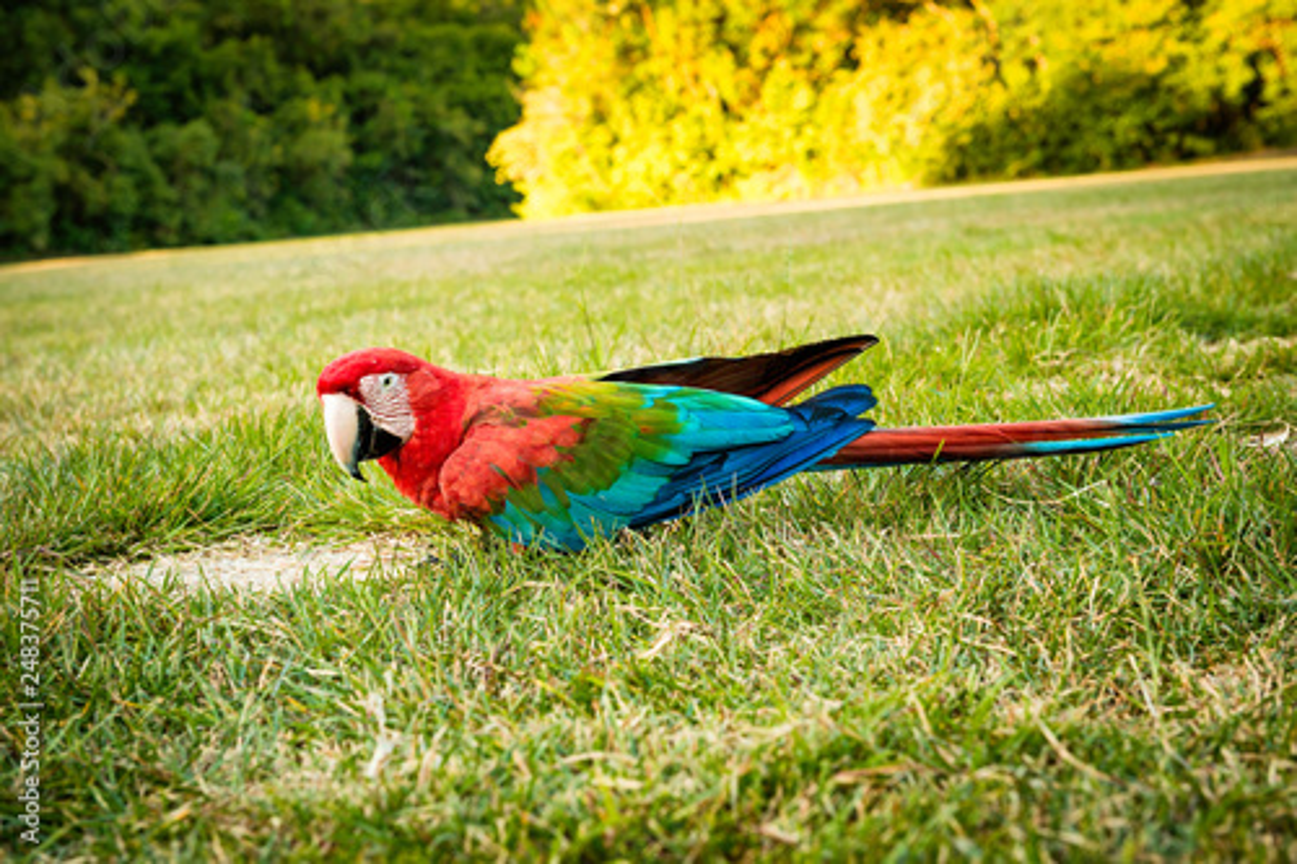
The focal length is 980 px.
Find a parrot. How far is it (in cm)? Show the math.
Position in the image: (644, 437)
Edges: (333, 444), (1204, 421)
Size in pixels = sqrt((1204 - 333)**2 + (444 - 421)**2) = 871 px
Physical size ~ 81.0 cm
Depth = focal length * physical size / size in pixels = 980 * 81.0 / 871 = 91.1 cm
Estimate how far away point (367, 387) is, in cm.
91.5
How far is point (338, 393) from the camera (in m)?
0.912
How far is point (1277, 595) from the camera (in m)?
0.779
